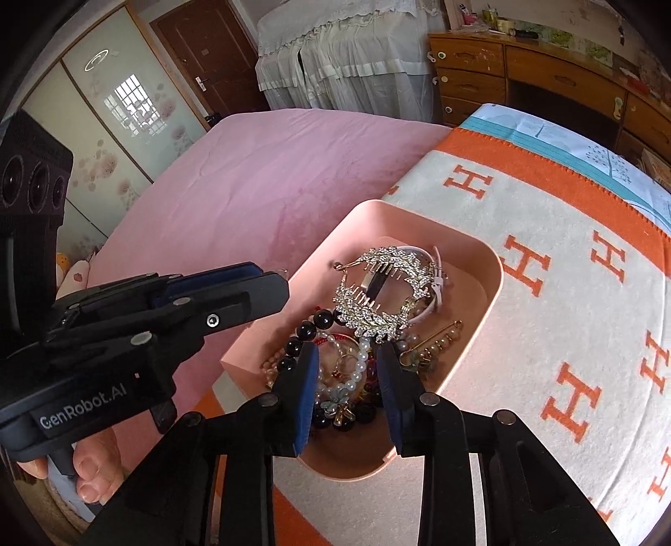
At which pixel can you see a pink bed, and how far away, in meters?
(252,189), 0.629 meters

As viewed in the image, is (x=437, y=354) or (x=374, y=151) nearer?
(x=437, y=354)

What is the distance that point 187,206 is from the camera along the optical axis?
0.765m

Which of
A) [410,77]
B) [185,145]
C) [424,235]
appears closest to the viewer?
[424,235]

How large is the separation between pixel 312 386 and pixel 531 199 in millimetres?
266

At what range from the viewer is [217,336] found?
0.423 meters

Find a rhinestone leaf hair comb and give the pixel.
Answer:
[378, 286]

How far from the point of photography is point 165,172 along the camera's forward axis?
4.218ft

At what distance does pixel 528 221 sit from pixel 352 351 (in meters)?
0.202

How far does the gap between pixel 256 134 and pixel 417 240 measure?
1000 millimetres

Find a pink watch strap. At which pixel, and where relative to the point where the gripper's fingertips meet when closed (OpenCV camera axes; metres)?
(436, 290), offset (0.061, -0.035, 0.043)

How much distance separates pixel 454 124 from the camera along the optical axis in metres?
1.006

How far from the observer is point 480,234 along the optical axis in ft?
0.677

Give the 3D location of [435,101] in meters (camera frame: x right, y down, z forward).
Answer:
(0.451, -0.951, 0.996)

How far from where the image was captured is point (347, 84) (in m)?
1.105

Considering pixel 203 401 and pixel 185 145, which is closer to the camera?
pixel 203 401

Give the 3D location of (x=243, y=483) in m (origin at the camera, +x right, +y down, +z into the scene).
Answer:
(-0.025, 0.047, 0.046)

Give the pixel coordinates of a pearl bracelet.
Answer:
(361, 361)

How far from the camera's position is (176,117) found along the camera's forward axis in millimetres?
1539

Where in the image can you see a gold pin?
(436, 340)

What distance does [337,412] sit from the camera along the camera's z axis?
5.96 inches

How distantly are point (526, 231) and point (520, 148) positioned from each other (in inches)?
6.04

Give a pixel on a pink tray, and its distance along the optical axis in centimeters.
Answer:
[491, 269], 15.4 centimeters
